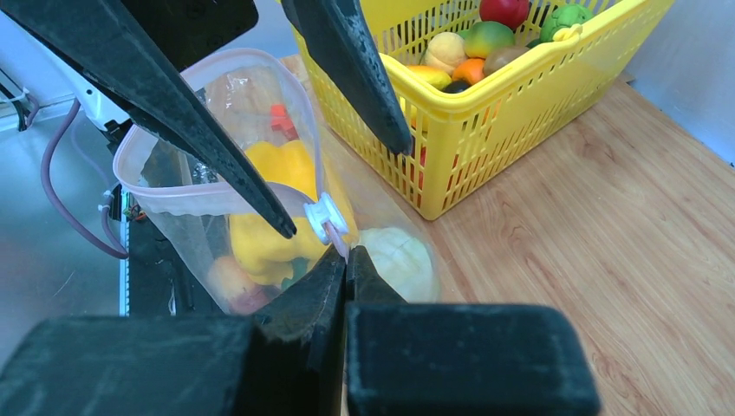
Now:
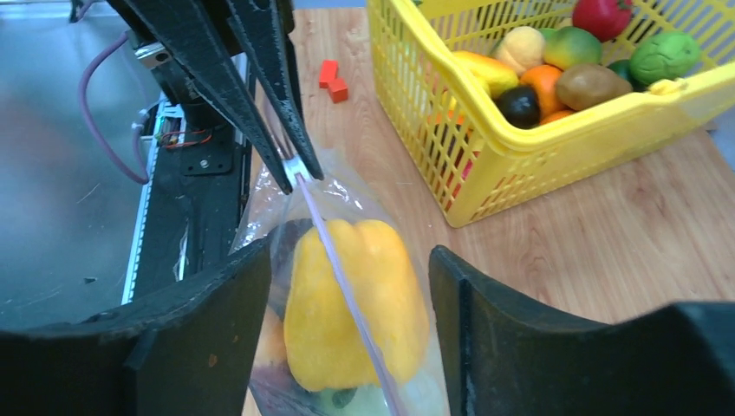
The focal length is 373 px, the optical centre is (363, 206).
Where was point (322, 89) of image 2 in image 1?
[276, 131]
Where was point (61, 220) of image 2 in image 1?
[39, 317]
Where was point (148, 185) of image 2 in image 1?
[126, 259]
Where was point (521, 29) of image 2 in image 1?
[440, 35]
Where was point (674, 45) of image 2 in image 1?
[571, 14]
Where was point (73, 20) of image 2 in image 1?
[22, 128]
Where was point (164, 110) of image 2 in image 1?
[127, 187]
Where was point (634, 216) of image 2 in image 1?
[589, 168]
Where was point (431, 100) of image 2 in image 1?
hidden
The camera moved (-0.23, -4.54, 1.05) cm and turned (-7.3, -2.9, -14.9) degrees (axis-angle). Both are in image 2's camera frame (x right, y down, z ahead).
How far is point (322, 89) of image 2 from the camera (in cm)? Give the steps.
Same point in image 1: (276, 131)
Lens distortion: small
With the camera's turn undone = (276, 131) rotated by (7.3, 2.9, 14.9) degrees = (322, 63)
Parallax in y = 63 - 89 = -26 px
Pixels from centre = 63 - 206 = -143 px
Depth = (focal length * move down - pixels from centre * move ahead) / parallax = (373 * (-4.54) - (-143) * 1.05) / (-26) = (-1693.42 - (-150.15)) / (-26) = -1543.27 / (-26) = 59.4 cm
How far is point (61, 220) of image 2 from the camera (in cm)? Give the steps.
Same point in image 1: (39, 317)
Lens distortion: small
With the camera's turn undone = (39, 317) rotated by (7.3, 2.9, 14.9) degrees = (65, 185)
Parallax in y = 185 - 220 = -35 px
Pixels from centre = 185 - 206 = -21 px
Depth = (focal length * move down - pixels from centre * move ahead) / parallax = (373 * (-4.54) - (-21) * 1.05) / (-35) = (-1693.42 - (-22.05)) / (-35) = -1671.37 / (-35) = 47.8 cm
